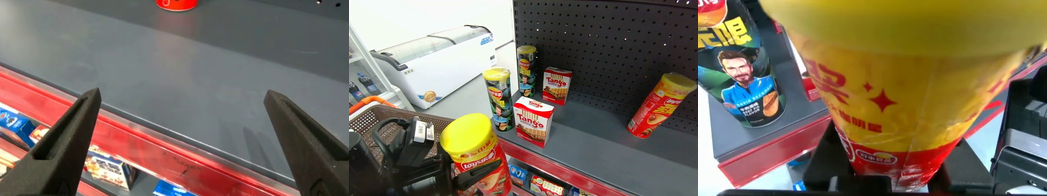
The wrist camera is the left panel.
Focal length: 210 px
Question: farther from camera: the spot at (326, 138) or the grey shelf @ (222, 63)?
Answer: grey shelf @ (222, 63)

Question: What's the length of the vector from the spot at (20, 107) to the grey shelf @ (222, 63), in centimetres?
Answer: 22.8

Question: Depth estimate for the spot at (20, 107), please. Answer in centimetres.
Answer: 23.3

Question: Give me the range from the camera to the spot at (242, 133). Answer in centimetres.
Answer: 18.7

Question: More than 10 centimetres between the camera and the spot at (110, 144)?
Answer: Yep

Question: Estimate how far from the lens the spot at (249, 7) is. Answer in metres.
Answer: 0.322

